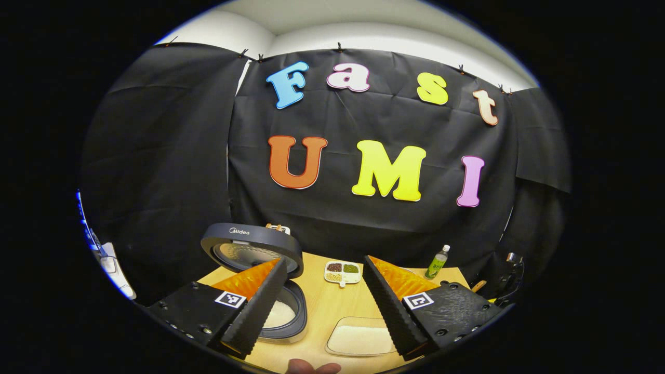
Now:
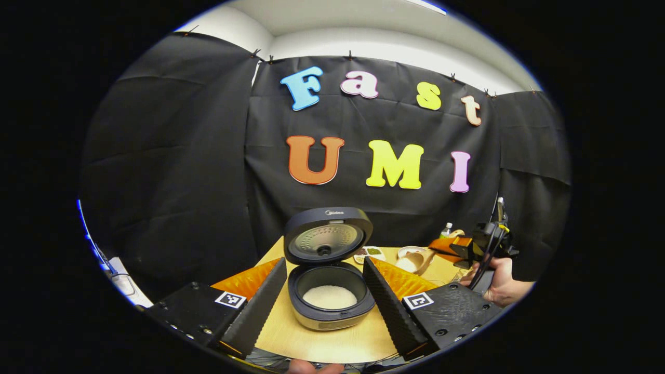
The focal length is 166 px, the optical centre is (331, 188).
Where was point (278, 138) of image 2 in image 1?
[261, 138]
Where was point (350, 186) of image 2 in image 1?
[334, 193]
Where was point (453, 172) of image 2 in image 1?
[463, 182]
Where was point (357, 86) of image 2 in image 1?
[345, 79]
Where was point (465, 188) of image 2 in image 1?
[475, 202]
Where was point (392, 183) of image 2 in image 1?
[384, 193]
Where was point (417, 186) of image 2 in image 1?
[416, 197]
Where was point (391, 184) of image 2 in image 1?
[383, 193]
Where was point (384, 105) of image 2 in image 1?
[377, 100]
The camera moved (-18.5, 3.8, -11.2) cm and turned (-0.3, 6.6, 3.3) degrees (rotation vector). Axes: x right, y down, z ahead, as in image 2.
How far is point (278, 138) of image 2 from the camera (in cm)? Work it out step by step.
Same point in image 1: (261, 138)
Lens distortion: too large to triangulate
Depth by eye ≈ 85.8 cm
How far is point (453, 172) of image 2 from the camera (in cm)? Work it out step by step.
Same point in image 1: (463, 182)
Lens distortion: too large to triangulate
Depth by eye ≈ 80.9 cm
